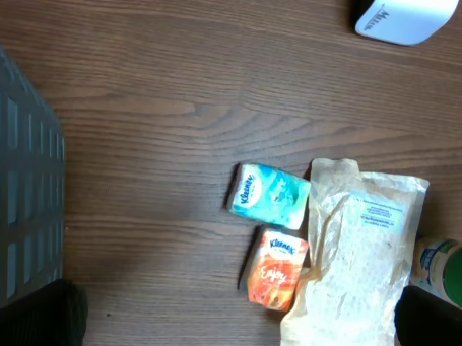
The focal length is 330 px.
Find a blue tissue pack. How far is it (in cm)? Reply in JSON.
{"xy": [269, 194], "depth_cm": 32.8}
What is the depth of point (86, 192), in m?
0.320
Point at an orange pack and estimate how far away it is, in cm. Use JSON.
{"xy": [271, 274], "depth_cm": 33.2}
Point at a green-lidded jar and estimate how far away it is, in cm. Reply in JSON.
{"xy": [445, 275], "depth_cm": 33.1}
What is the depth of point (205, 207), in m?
0.344
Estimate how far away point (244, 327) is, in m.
0.354
